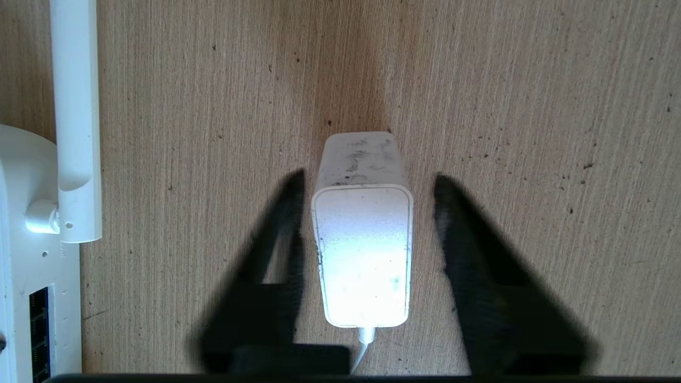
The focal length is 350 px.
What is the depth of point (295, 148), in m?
0.150
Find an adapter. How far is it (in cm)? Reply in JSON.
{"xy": [365, 249], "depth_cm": 9.8}
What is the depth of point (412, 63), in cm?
14.0
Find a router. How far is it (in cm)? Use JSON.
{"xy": [32, 265], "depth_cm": 14.0}
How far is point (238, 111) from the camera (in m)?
0.148
